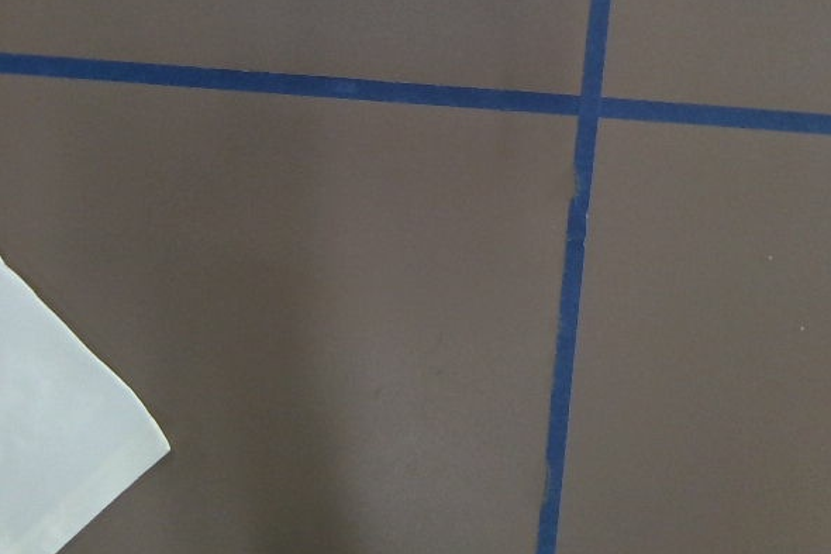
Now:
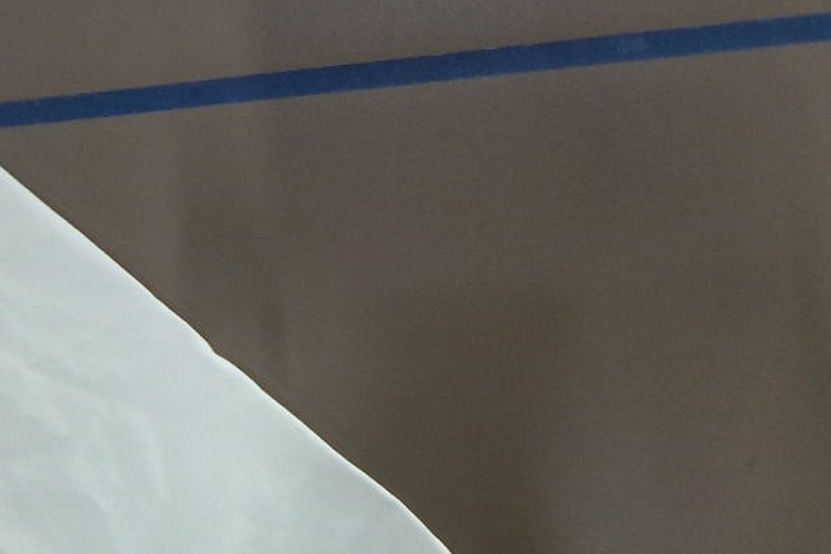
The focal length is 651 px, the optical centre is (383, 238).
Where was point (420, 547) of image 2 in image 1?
[141, 424]
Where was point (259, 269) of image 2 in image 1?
[48, 206]
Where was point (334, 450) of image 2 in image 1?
[88, 348]
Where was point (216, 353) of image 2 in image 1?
[6, 266]
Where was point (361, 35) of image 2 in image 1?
[150, 41]
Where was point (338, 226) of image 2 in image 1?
[113, 183]
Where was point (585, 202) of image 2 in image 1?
[296, 195]
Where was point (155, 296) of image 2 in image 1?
out of view
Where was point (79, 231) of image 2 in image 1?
out of view
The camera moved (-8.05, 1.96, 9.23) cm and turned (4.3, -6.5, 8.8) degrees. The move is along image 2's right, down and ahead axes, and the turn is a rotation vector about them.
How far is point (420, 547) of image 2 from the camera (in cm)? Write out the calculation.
Same point in image 1: (141, 424)
Lens distortion: small
With the camera's turn undone = (141, 424) rotated by (-4.3, 6.5, -8.8) degrees = (251, 500)
Parallax in x = 251 - 420 = -169 px
Pixels from centre = 251 - 383 = -132 px
Depth = (focal length * move right - pixels from centre * move ahead) / parallax = (651 * (-8.05) - (-132) * 9.23) / (-169) = (-5240.55 - (-1218.36)) / (-169) = -4022.19 / (-169) = 23.8 cm
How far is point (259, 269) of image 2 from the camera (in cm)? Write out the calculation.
Same point in image 1: (48, 206)
Lens distortion: small
With the camera's turn undone = (48, 206) rotated by (-4.3, 6.5, -8.8) degrees = (139, 299)
Parallax in x = 139 - 259 = -120 px
Pixels from centre = 139 - 383 = -244 px
Depth = (focal length * move right - pixels from centre * move ahead) / parallax = (651 * (-8.05) - (-244) * 9.23) / (-120) = (-5240.55 - (-2252.12)) / (-120) = -2988.43 / (-120) = 24.9 cm
